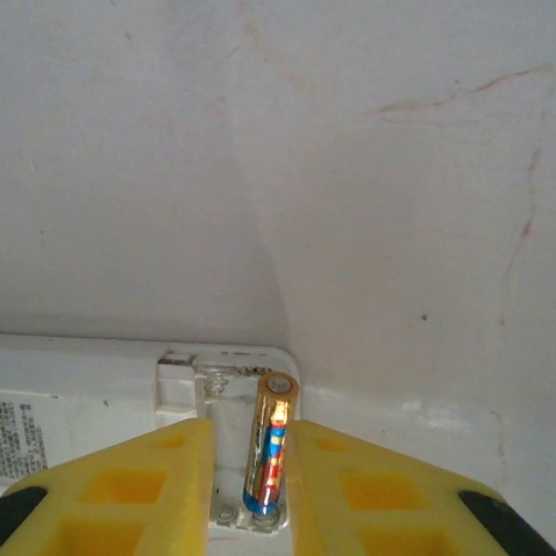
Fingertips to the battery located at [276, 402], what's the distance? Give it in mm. 18 millimetres
